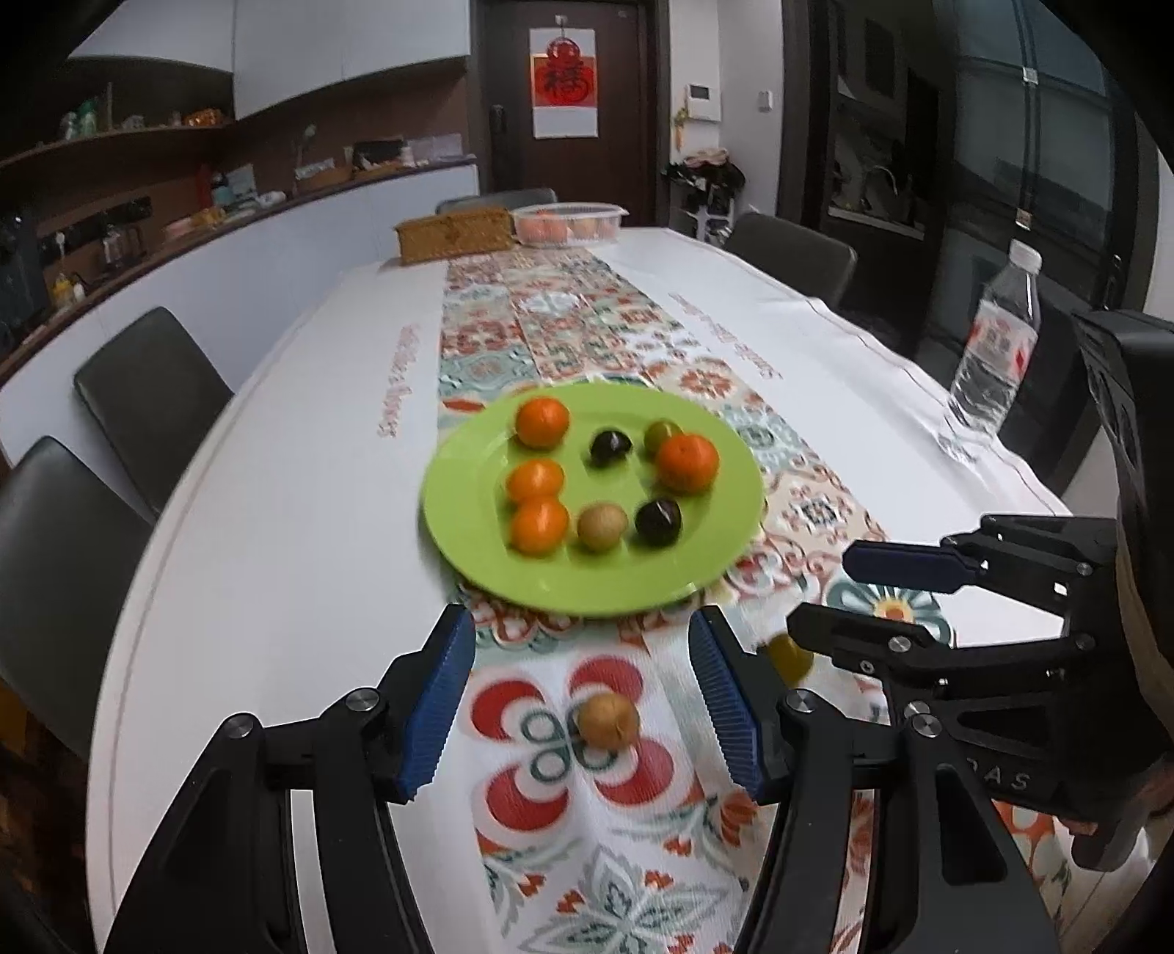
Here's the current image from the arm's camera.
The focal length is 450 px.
To be placed on the small dark fruit at pixel (658,521), does the woven box at pixel (478,230) have to go down or up in the frame?
down

Moving the woven box at pixel (478,230) horizontally to reach the small dark fruit at pixel (658,521): right or left?
right

When the green plate at pixel (467,508) is moved to the small dark fruit at pixel (658,521), does it go right or left in the photo?
right

Looking at this image, is the small dark fruit at pixel (658,521) too wide for a gripper whose fingers open to 1.6 cm? True or false?
true

